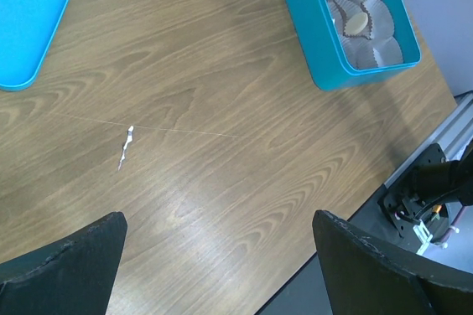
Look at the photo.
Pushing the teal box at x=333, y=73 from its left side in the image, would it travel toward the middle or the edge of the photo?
The edge.
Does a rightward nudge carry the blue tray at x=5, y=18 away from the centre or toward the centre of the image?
Toward the centre.
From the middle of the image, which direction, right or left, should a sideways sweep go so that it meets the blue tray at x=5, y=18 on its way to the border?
Left.
